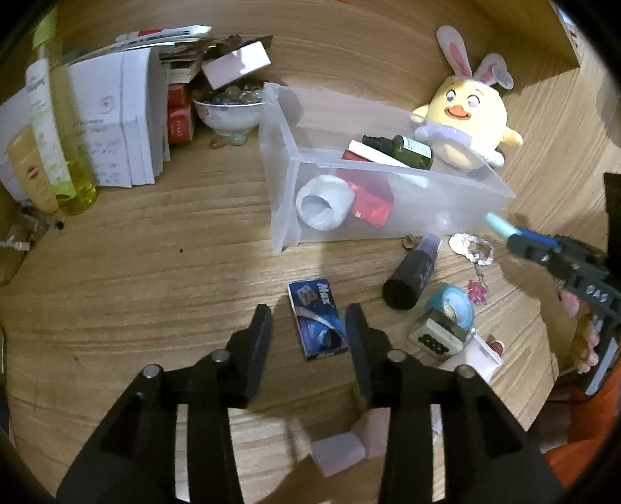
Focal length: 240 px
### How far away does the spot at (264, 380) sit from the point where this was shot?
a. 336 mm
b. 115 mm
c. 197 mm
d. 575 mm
b.

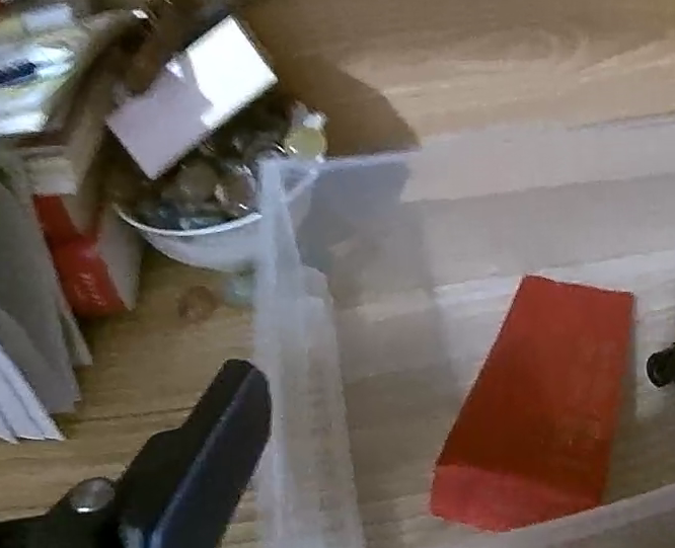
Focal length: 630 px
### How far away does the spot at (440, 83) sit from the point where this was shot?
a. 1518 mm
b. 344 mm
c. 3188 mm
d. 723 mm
b.

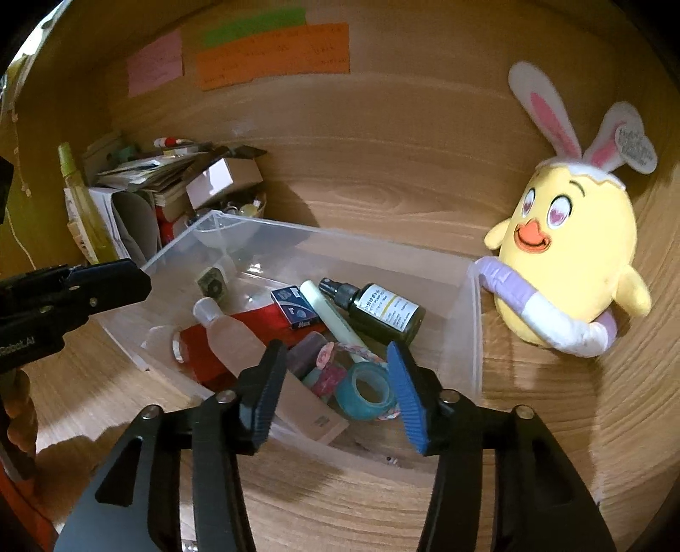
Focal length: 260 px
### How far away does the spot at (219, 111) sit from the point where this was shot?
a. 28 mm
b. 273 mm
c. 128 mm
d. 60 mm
b.

